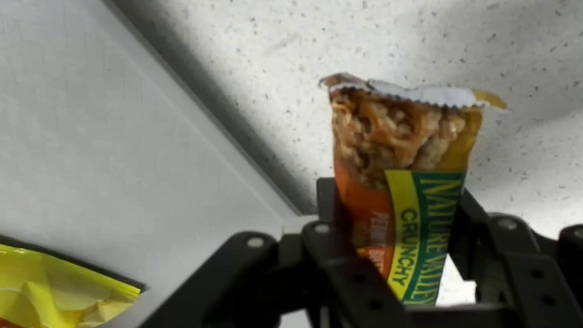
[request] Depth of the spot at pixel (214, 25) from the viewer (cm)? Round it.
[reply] 20
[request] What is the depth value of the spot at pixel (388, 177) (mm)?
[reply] 132
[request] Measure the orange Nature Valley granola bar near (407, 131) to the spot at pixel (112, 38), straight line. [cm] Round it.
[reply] 13
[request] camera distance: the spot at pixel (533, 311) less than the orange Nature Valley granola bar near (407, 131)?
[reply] yes
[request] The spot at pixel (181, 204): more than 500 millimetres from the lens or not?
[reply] no
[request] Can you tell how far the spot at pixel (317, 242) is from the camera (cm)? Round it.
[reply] 12
